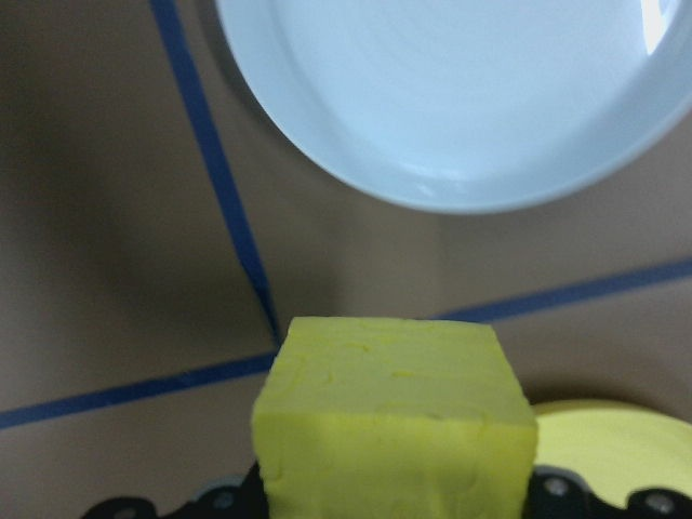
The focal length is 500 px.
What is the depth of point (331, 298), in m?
0.237
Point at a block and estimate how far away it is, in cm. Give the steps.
Location: (387, 418)
Opposite edges: (252, 417), (534, 417)
Size in pixels = 534 - 252 = 282 px
Physical size ~ 6.1 cm
Depth = focal length * physical size / size in pixels = 500 * 6.1 / 282 = 10.8 cm
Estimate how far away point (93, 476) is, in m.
0.282
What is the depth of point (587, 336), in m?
0.239
